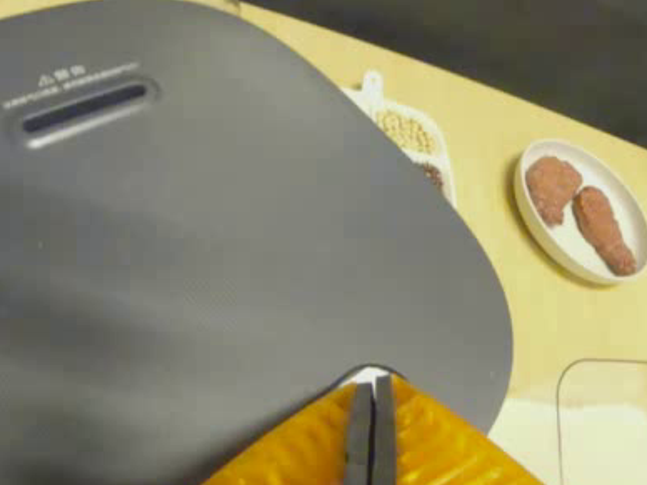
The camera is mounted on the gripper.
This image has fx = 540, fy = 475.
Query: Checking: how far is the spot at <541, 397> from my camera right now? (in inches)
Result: ~17.6 in
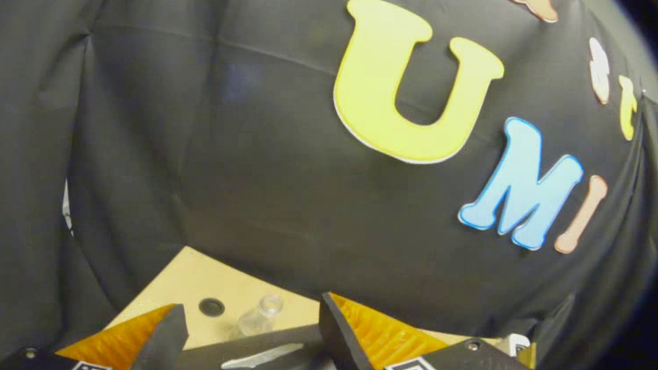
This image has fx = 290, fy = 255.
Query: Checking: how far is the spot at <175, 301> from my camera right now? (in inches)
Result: ~20.5 in
